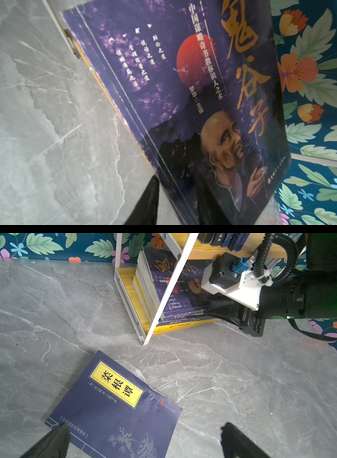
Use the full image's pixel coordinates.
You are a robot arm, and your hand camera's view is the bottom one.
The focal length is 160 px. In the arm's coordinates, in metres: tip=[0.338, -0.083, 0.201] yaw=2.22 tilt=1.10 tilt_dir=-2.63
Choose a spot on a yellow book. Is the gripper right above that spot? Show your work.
Yellow book: pixel (175, 326)
Spot straight below the gripper: (115, 450)
Gap right in the image ≈ 0.107 m
Gap up in the image ≈ 0.214 m
Image right, in the arm's axes = (cos(yaw), sin(yaw)) = (cos(2.22), sin(2.22)) = (-0.605, 0.797)
Image up, in the arm's axes = (-sin(yaw), cos(yaw)) = (-0.797, -0.605)
Move = gap right × image right + gap up × image up = 0.107 × (-0.605, 0.797) + 0.214 × (-0.797, -0.605) = (-0.235, -0.044) m
New position = tip + move = (0.338, -0.083) + (-0.235, -0.044) = (0.103, -0.127) m
Length of the move = √((-0.235)² + (-0.044)²) = 0.239 m
Lined up (within 0.02 m)? 0.239 ≥ 0.02, so no
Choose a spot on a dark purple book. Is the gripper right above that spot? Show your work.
Dark purple book: pixel (160, 273)
Spot straight below the gripper: (115, 450)
Gap right in the image ≈ 0.051 m
Gap up in the image ≈ 0.276 m
Image right, in the arm's axes = (cos(yaw), sin(yaw)) = (cos(2.22), sin(2.22)) = (-0.605, 0.797)
Image up, in the arm's axes = (-sin(yaw), cos(yaw)) = (-0.797, -0.605)
Move = gap right × image right + gap up × image up = 0.051 × (-0.605, 0.797) + 0.276 × (-0.797, -0.605) = (-0.251, -0.126) m
New position = tip + move = (0.338, -0.083) + (-0.251, -0.126) = (0.087, -0.209) m
Length of the move = √((-0.251)² + (-0.126)²) = 0.281 m
Lined up (within 0.02 m)? 0.281 ≥ 0.02, so no
